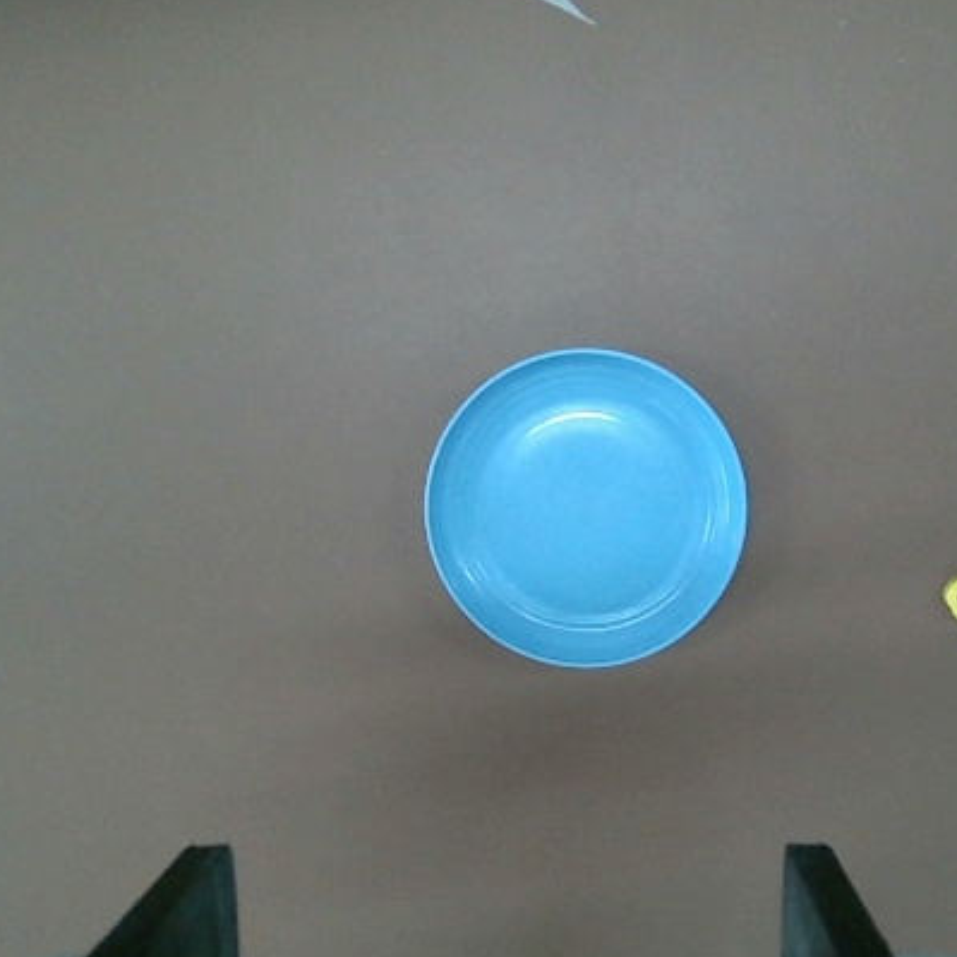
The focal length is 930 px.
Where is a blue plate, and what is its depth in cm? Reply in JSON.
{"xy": [586, 507], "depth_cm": 58.9}
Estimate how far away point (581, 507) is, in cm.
58.9
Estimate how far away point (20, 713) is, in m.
0.622
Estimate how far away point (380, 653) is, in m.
0.611
